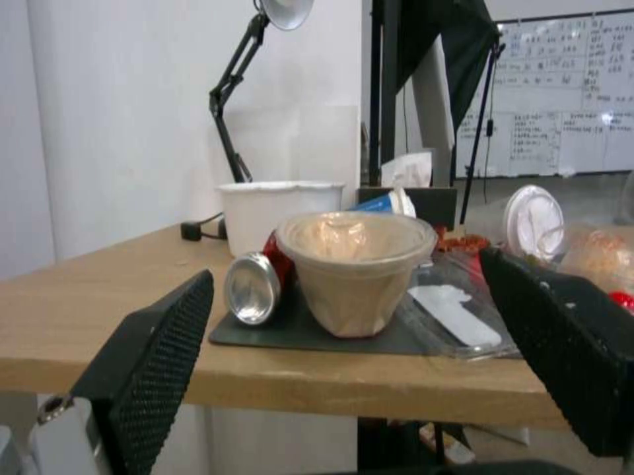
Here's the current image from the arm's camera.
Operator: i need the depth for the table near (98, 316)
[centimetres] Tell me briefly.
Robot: Approximately 32.0 centimeters.
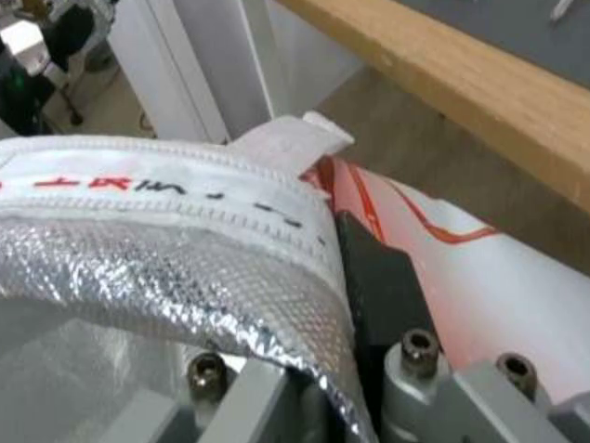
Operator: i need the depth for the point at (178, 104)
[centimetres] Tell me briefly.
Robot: Approximately 128.6 centimeters.
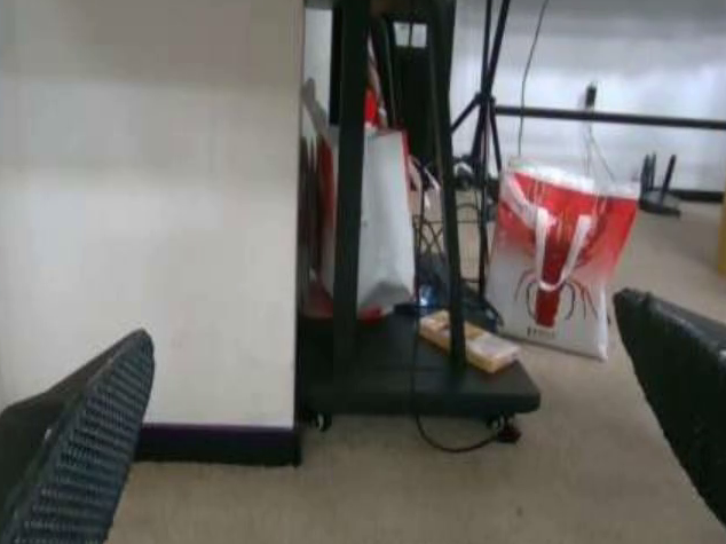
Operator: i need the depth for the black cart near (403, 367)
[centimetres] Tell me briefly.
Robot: Approximately 99.1 centimeters.
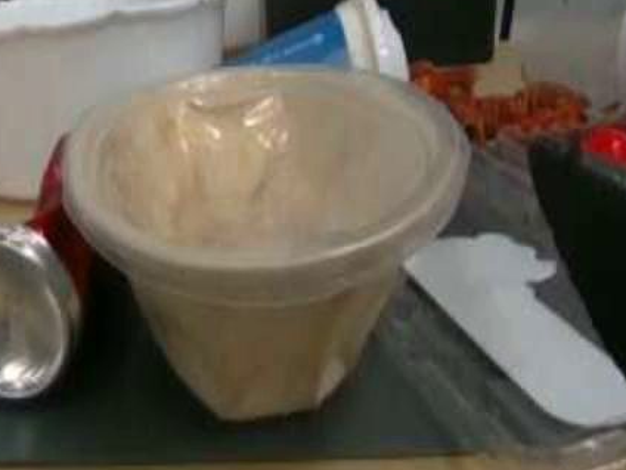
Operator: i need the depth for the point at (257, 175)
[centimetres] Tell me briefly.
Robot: Approximately 34.9 centimeters.
